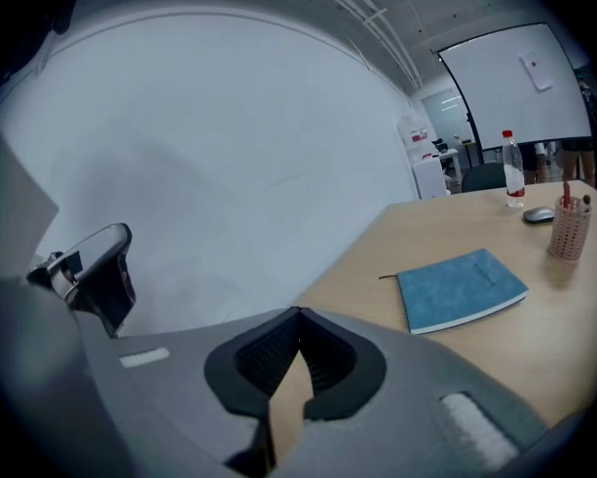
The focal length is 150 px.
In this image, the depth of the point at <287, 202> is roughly 42 centimeters.
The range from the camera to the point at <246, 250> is 35 centimeters.
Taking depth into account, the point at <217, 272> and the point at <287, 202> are 27 centimeters apart.
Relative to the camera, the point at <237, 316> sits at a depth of 33 centimeters.
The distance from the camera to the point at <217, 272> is 32 centimeters.
